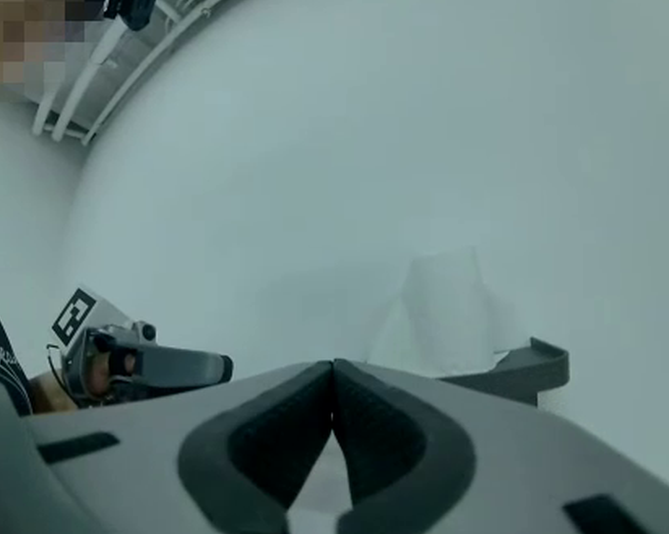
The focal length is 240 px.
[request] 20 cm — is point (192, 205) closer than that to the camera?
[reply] nope
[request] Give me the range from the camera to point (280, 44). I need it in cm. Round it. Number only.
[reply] 46
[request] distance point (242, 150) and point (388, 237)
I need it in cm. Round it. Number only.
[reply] 34
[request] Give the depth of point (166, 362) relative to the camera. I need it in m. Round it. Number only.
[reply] 0.16
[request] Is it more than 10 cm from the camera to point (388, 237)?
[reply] yep
